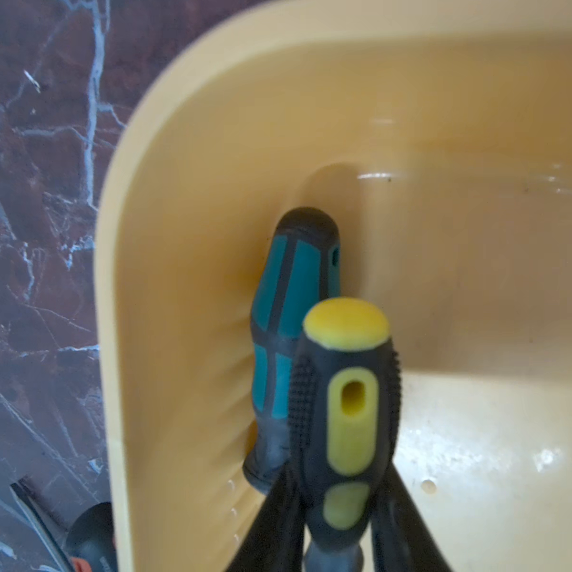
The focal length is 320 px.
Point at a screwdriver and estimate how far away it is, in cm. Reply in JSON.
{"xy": [300, 279], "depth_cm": 9.5}
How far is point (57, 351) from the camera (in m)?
0.191
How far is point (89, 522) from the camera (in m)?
0.181
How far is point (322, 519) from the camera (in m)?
0.075
